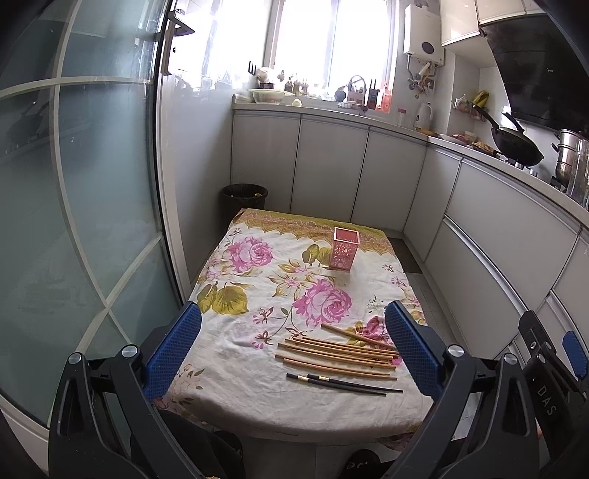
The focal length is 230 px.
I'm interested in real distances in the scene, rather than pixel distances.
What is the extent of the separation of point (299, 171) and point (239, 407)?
1257mm

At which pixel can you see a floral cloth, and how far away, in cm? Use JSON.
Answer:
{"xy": [258, 295], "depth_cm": 55.7}

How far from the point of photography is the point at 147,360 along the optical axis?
64mm

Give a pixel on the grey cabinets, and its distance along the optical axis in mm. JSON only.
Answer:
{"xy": [331, 166], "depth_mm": 1310}

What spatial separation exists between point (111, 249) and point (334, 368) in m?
0.48

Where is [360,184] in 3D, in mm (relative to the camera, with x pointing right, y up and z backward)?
(414, 358, -1357)

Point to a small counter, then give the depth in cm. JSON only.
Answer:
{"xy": [236, 413], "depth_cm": 29.2}

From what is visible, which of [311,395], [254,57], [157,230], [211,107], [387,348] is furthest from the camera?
[254,57]

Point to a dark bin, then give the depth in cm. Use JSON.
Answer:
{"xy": [244, 201], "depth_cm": 111.9}

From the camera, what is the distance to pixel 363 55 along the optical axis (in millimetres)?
1397

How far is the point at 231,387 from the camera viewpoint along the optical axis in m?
0.34

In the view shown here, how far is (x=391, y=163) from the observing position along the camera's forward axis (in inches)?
49.73

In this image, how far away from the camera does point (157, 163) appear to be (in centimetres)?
41.8

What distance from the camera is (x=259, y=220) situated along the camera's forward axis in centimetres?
87.4

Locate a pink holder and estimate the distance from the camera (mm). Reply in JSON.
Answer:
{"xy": [344, 247], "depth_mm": 649}

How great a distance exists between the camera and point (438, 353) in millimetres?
66

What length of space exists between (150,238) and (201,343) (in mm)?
272

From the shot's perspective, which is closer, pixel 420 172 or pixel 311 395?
pixel 311 395

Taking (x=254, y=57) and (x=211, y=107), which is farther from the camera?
(x=254, y=57)

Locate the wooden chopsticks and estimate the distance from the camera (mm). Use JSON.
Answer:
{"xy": [335, 350], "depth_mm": 435}

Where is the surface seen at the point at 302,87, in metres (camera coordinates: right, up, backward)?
(0.060, 1.260, -1.554)

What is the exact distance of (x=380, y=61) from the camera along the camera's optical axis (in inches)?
55.12

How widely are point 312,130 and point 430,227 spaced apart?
882 mm
